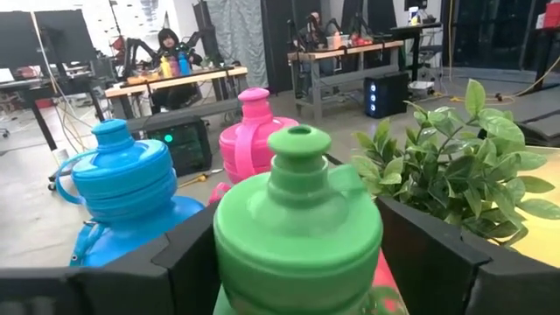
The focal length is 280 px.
<question>How do I reposition the tool tip sideways and up or down so it's aimed at the blue bottle at (123, 171)?</question>
<answer>The offset is 85 mm left and 5 mm up.</answer>
<question>In gripper-forward terms, how far away is the blue bottle at (123, 171) from the tips?</question>
<answer>About 27 mm along the axis.</answer>
